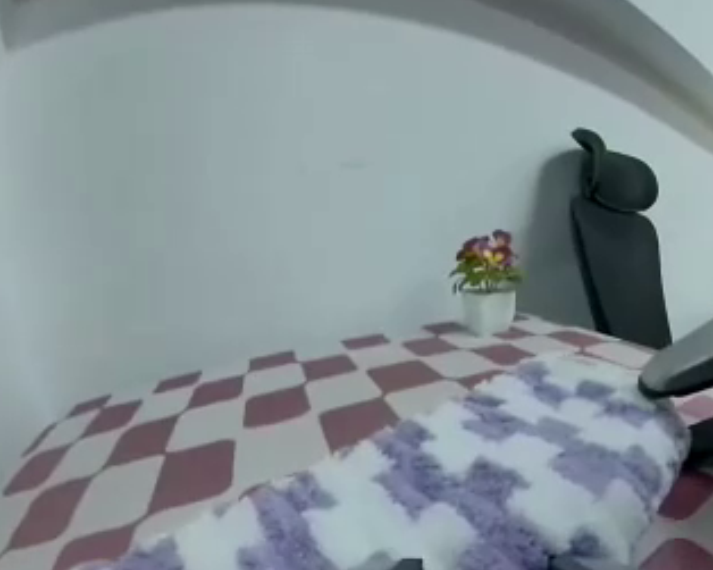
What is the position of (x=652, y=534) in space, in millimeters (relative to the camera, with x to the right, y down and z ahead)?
(146, 125, 98)

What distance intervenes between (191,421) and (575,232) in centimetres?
68.7

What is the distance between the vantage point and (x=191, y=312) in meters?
0.562

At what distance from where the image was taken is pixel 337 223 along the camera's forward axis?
0.609 m

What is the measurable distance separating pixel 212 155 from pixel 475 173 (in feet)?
1.486

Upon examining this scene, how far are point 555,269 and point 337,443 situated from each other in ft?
2.273

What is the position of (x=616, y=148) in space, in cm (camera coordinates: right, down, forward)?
(63.3, -41.4, 75.0)

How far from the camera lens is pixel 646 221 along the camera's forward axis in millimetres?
712

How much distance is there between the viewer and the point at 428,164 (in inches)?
25.17

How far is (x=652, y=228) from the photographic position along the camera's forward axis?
2.356 ft

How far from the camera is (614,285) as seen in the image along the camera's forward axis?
0.583m

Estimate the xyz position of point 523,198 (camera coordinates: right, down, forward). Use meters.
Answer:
(0.336, -0.202, 0.692)

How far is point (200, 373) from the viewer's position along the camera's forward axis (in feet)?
1.674

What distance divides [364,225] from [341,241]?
0.156 feet

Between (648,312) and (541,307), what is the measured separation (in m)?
0.266

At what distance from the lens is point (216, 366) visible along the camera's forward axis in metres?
0.531

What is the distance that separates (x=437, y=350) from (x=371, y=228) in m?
0.263

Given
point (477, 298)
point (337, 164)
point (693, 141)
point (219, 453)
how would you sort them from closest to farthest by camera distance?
point (219, 453)
point (477, 298)
point (337, 164)
point (693, 141)

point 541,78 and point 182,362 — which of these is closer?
point 182,362

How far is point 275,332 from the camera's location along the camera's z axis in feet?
1.942

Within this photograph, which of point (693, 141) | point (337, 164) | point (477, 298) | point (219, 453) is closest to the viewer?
point (219, 453)

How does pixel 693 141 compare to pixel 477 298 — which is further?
pixel 693 141

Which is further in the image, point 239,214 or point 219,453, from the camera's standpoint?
point 239,214
